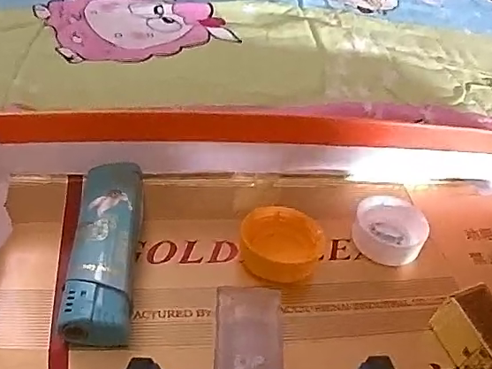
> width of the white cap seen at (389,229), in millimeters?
30 mm, roughly.
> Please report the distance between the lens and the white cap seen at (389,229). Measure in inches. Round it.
8 in, roughly.
